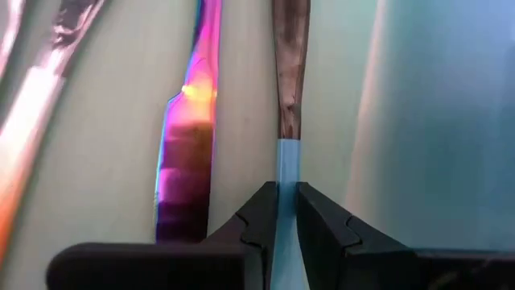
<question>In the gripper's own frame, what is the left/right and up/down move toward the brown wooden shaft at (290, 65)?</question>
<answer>It's 0.3 centimeters right and 5.0 centimeters up.</answer>
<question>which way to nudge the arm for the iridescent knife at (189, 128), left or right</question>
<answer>Left, as far as I can tell.</answer>
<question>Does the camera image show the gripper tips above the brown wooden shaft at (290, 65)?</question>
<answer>No.</answer>
